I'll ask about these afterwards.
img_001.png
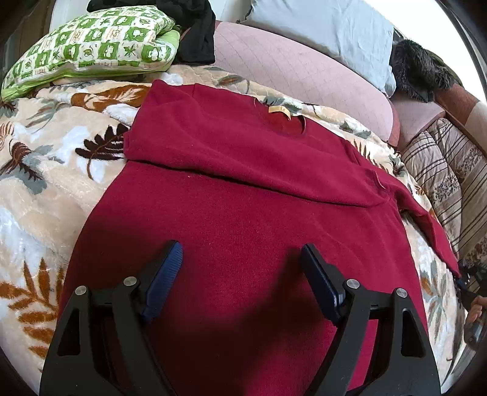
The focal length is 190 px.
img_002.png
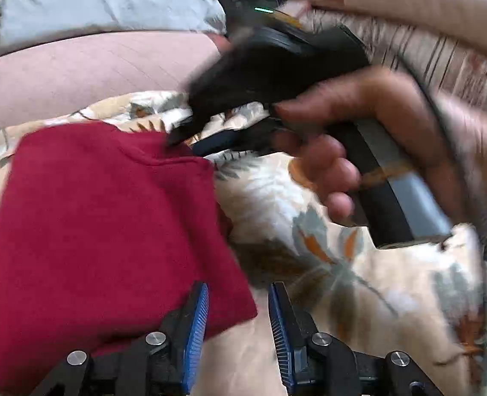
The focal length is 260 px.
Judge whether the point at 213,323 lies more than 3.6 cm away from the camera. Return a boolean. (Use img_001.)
True
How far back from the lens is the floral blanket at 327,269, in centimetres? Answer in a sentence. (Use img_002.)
The distance between the camera and the floral blanket at 327,269 comes out to 21.7 cm.
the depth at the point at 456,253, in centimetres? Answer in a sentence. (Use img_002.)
The estimated depth of the point at 456,253 from the camera is 25.0 cm.
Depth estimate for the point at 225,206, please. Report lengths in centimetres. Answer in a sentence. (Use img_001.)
Looking through the camera, the point at 225,206 is about 13.7 cm away.
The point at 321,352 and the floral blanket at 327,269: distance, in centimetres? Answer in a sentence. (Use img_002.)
The vector from the point at 321,352 to the floral blanket at 327,269 has a length of 15.4 cm.
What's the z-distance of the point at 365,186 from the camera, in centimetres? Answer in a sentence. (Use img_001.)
Seen from the camera, the point at 365,186 lies at a depth of 22.5 cm.
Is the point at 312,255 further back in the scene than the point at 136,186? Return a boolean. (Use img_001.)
False
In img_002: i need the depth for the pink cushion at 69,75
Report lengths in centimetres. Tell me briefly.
The depth of the pink cushion at 69,75 is 40.8 cm.
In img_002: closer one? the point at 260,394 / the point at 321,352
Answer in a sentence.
Comparing the point at 260,394 and the point at 321,352, the smaller distance from the camera belongs to the point at 321,352.
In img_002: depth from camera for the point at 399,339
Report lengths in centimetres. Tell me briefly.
The scene depth at the point at 399,339 is 15.6 cm.
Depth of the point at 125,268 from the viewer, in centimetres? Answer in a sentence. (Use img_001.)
Looking through the camera, the point at 125,268 is about 8.5 cm away.
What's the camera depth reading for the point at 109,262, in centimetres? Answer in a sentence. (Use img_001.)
Along the camera's viewing axis, the point at 109,262 is 8.3 cm out.
